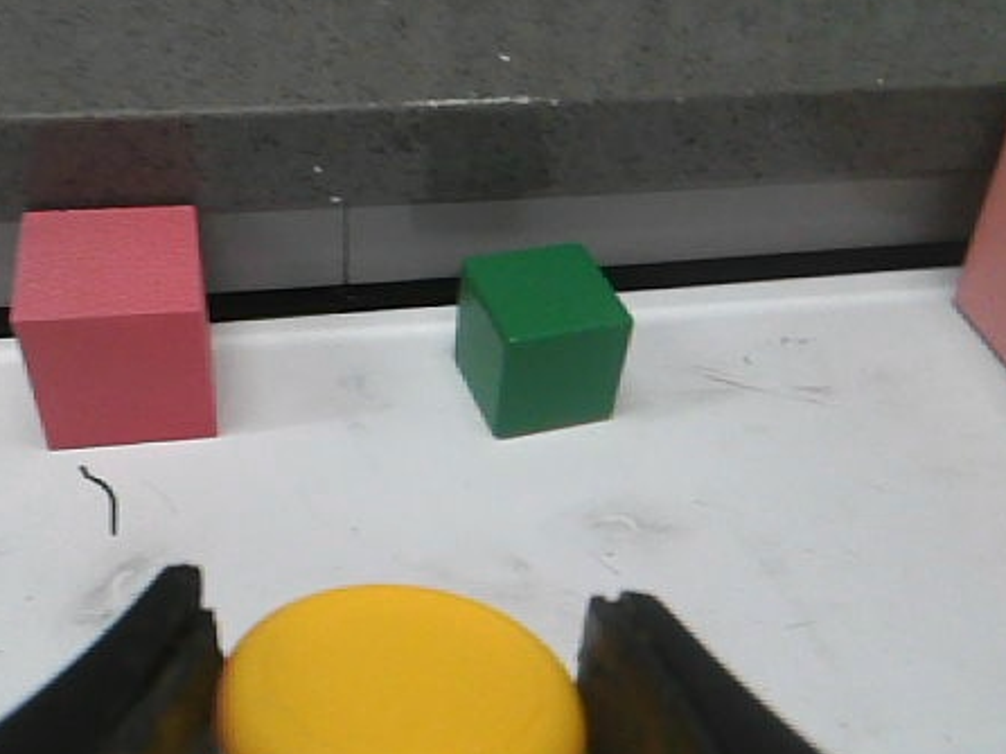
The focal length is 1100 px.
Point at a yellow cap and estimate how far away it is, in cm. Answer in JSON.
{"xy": [398, 719], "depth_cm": 10.2}
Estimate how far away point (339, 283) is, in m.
0.46
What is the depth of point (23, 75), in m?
0.39
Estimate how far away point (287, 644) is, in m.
0.11
